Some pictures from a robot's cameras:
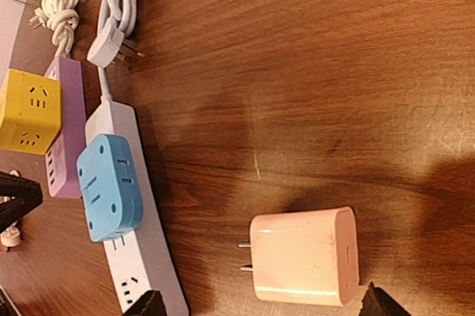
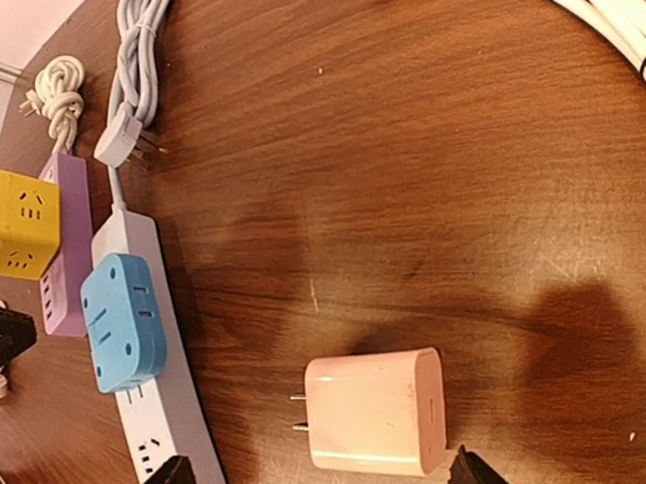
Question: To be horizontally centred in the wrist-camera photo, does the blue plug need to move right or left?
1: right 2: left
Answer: 1

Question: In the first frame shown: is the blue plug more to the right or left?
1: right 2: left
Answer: 2

